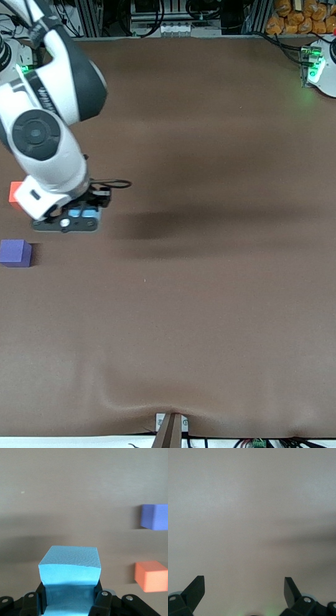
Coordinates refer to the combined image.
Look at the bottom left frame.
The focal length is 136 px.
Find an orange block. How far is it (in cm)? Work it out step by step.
Location: (151, 576)
Opposite edges: (152, 561), (152, 592)
Apparent span = 592 − 561 = 31 px
Actual span ≈ 8.5 cm
Distance from the camera = focal length × actual span ÷ apparent span = 136 × 8.5 ÷ 31 = 37.3 cm
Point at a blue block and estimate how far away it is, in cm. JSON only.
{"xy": [70, 565], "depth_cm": 12.1}
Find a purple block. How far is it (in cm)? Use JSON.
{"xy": [160, 516], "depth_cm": 30.4}
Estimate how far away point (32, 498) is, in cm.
34.3
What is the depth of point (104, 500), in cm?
35.3
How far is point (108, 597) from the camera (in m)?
0.110
